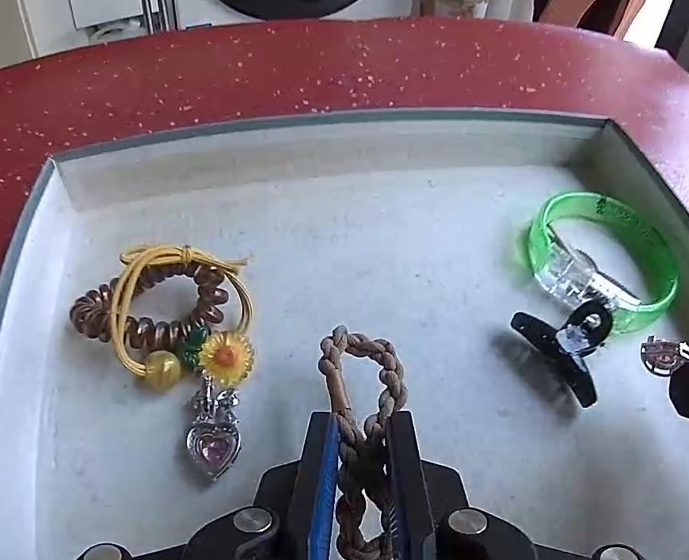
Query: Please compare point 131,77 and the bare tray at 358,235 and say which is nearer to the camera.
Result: The bare tray at 358,235
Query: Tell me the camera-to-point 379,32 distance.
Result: 0.354 meters
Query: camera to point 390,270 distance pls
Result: 0.197 meters
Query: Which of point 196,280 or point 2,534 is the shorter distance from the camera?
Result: Point 2,534
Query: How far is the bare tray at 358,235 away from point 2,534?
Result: 0.178 meters
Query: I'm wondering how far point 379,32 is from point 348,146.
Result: 0.191 meters
